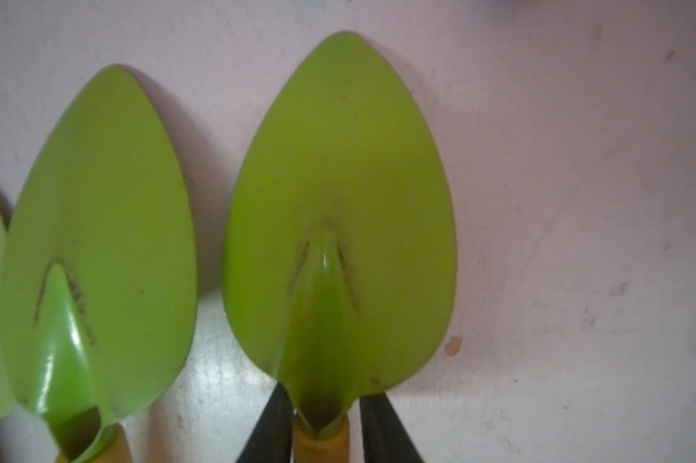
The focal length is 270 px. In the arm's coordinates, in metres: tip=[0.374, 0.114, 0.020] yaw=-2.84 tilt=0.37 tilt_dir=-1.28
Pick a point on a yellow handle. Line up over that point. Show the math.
Yellow handle: at (321, 458)
Spot straight below the gripper: (327, 388)
Gap right in the image ≈ -0.001 m
Gap up in the image ≈ -0.005 m
Image right, in the arm's axes = (cos(yaw), sin(yaw)) = (cos(-2.84), sin(-2.84)) = (-0.955, -0.297)
Image up, in the arm's axes = (-sin(yaw), cos(yaw)) = (0.297, -0.955)
Move = gap right × image right + gap up × image up = -0.001 × (-0.955, -0.297) + (-0.005) × (0.297, -0.955) = (-0.001, 0.005) m
Goal = tip + move = (0.374, 0.114) + (-0.001, 0.005) = (0.373, 0.119) m
Distance to move = √((-0.001)² + 0.005²) = 0.005 m
Lined up to begin with (within 0.02 m)? 0.005 < 0.02, so yes
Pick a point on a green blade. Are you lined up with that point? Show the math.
Green blade: at (315, 340)
Spot straight below the gripper: (327, 388)
Gap right in the image ≈ -0.002 m
Gap up in the image ≈ 0.026 m
Image right, in the arm's axes = (cos(yaw), sin(yaw)) = (cos(-2.84), sin(-2.84)) = (-0.955, -0.297)
Image up, in the arm's axes = (-sin(yaw), cos(yaw)) = (0.297, -0.955)
Move = gap right × image right + gap up × image up = -0.002 × (-0.955, -0.297) + 0.026 × (0.297, -0.955) = (0.010, -0.024) m
Goal = tip + move = (0.374, 0.114) + (0.010, -0.024) = (0.384, 0.090) m
Distance to move = √(0.010² + (-0.024)²) = 0.026 m
Lined up (within 0.02 m)? 0.026 ≥ 0.02, so no
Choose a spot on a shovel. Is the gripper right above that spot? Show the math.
Shovel: at (98, 297)
Spot straight below the gripper: (327, 388)
Gap right in the image ≈ -0.063 m
Gap up in the image ≈ 0.035 m
Image right, in the arm's axes = (cos(yaw), sin(yaw)) = (cos(-2.84), sin(-2.84)) = (-0.955, -0.297)
Image up, in the arm's axes = (-sin(yaw), cos(yaw)) = (0.297, -0.955)
Move = gap right × image right + gap up × image up = -0.063 × (-0.955, -0.297) + 0.035 × (0.297, -0.955) = (0.071, -0.015) m
Goal = tip + move = (0.374, 0.114) + (0.071, -0.015) = (0.445, 0.099) m
Distance to move = √(0.071² + (-0.015)²) = 0.073 m
Lined up (within 0.02 m)? 0.073 ≥ 0.02, so no
